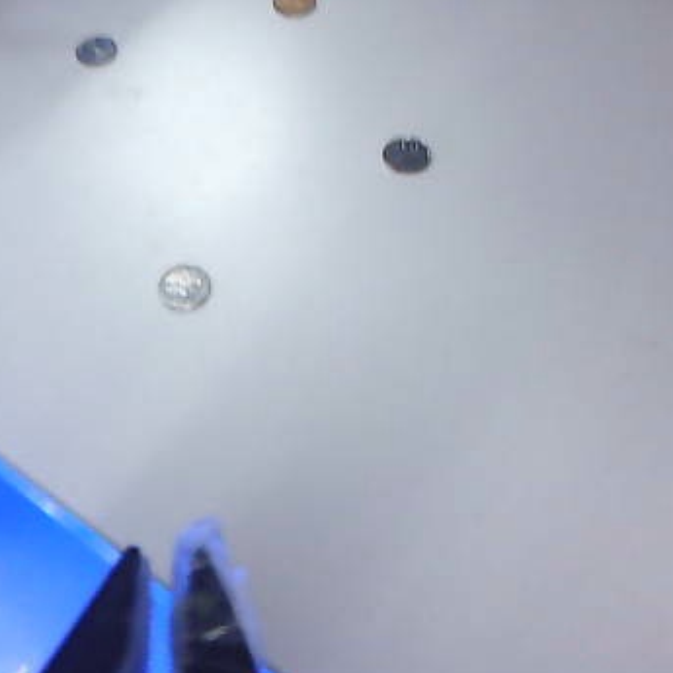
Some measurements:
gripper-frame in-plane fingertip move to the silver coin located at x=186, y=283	1.7 centimetres to the left, then 10.6 centimetres down
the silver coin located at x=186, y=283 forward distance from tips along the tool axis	19.6 centimetres
